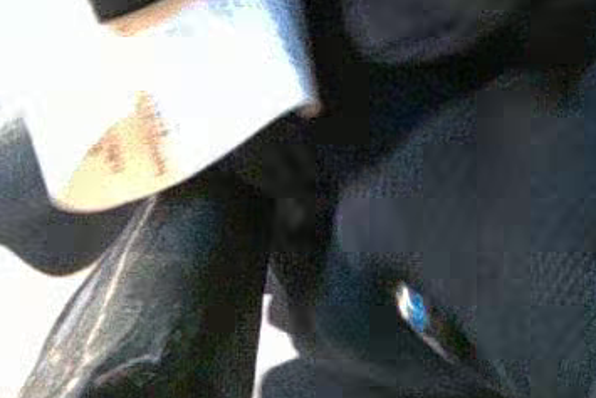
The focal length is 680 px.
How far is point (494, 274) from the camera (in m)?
0.066
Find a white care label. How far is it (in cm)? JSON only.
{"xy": [151, 96], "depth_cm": 6.7}
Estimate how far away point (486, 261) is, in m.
0.067
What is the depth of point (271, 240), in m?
0.083
